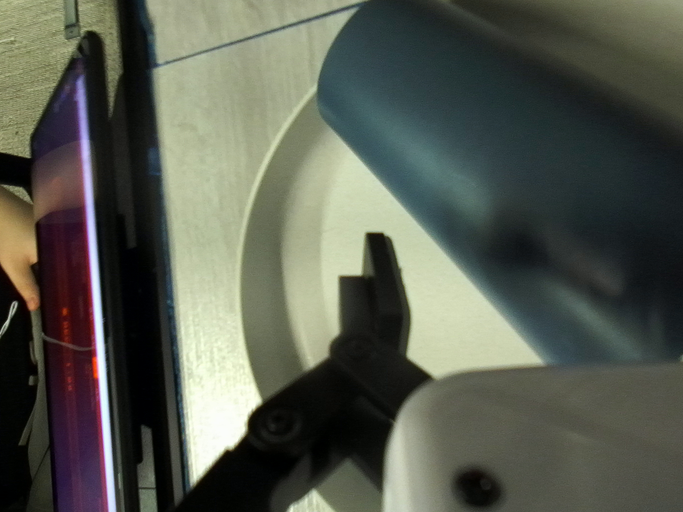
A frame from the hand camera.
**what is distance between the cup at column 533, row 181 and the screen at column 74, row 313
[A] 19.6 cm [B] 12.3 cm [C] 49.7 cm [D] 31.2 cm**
D

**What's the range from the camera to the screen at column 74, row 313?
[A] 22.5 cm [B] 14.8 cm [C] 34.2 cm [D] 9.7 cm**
C

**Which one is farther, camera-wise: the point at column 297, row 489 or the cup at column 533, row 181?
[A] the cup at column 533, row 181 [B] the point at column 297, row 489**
A

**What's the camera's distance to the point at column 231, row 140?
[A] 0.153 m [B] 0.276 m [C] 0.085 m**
B

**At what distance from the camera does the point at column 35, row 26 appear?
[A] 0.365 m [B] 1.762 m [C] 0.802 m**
B

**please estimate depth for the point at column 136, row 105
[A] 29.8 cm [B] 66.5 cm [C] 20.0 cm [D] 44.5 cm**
A

